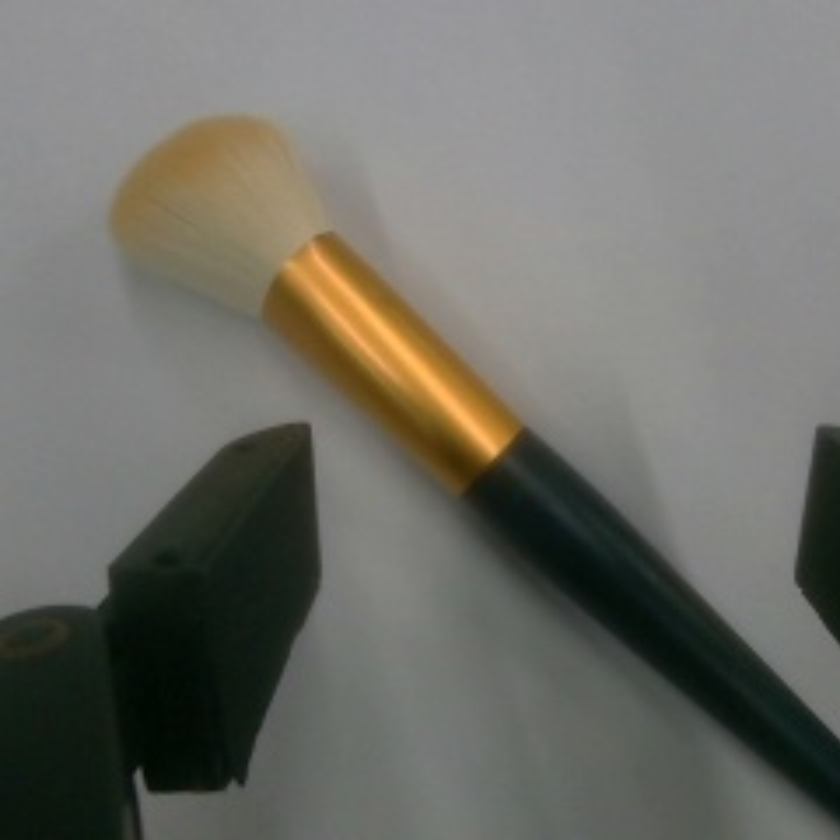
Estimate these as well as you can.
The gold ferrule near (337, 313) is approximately 17 millimetres in width.
